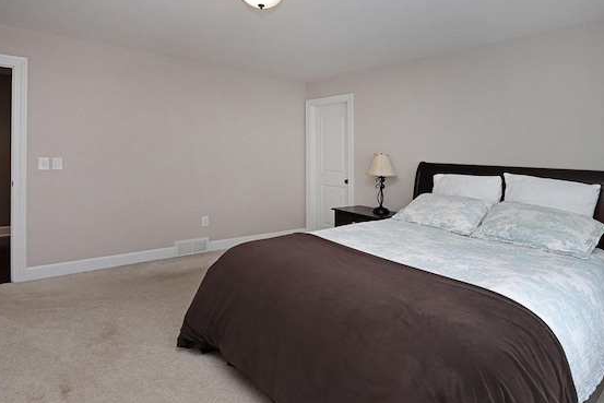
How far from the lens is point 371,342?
4.42 feet

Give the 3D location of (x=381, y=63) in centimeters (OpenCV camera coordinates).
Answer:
(89, -153, 424)

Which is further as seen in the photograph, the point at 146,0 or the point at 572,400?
the point at 146,0

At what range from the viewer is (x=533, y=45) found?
10.3ft

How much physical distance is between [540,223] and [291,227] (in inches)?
140

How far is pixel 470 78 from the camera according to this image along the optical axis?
3582 mm

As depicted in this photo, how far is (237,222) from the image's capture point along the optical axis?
5.00 metres

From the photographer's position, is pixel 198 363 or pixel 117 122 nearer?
pixel 198 363

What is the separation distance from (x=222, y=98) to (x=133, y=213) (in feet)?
5.74

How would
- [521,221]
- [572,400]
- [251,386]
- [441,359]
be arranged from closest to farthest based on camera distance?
[441,359], [572,400], [251,386], [521,221]

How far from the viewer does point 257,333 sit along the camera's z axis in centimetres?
186

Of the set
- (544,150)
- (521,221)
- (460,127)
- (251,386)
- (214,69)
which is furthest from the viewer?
(214,69)

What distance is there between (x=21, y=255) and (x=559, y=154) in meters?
4.78

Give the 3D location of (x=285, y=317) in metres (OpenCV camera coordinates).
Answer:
(-0.08, 0.53, 1.73)

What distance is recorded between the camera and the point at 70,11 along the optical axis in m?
2.99

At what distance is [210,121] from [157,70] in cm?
80

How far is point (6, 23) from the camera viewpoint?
3.32 meters

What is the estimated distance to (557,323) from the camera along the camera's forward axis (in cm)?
146

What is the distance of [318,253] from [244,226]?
9.94 ft

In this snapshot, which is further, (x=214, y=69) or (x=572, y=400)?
(x=214, y=69)

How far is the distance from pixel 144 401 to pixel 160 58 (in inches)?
141

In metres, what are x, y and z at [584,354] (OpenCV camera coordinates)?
(1.17, 0.63, 1.54)

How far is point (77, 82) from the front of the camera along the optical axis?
3.77 metres
